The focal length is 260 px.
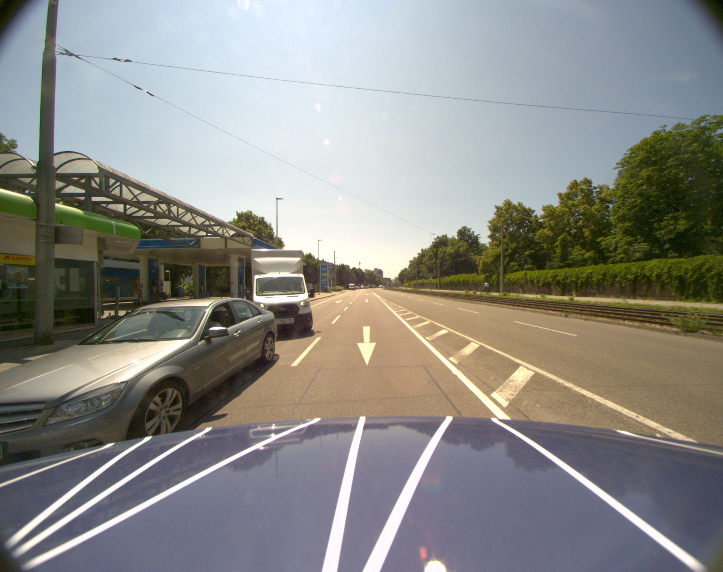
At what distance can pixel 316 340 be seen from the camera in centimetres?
812

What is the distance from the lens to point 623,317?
12020 millimetres

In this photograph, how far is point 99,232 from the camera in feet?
27.6

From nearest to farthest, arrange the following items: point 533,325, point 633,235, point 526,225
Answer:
1. point 533,325
2. point 633,235
3. point 526,225

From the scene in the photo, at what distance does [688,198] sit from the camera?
21.3 metres

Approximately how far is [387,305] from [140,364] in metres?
18.8

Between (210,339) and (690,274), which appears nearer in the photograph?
(210,339)

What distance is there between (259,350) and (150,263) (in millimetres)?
28639

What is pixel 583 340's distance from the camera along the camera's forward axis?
735 centimetres

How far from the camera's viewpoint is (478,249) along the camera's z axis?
71.1 meters

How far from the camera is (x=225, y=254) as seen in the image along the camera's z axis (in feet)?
81.9

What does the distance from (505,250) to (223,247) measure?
126ft

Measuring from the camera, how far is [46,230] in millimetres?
6910

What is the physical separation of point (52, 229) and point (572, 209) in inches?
1869

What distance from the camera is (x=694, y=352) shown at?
6.05m

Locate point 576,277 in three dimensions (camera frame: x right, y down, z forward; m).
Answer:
(21.34, -0.82, 25.33)

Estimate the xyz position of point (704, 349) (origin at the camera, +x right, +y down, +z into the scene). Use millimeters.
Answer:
(8462, 1569, 6267)

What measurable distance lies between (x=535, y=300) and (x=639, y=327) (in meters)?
16.3

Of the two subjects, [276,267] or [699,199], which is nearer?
[276,267]

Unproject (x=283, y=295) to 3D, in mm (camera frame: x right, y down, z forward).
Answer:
(-2746, 328, 9032)

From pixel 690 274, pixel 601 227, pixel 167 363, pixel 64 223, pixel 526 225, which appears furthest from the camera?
pixel 526 225

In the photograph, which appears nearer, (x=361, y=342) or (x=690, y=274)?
(x=361, y=342)

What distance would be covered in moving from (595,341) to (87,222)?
15645 mm
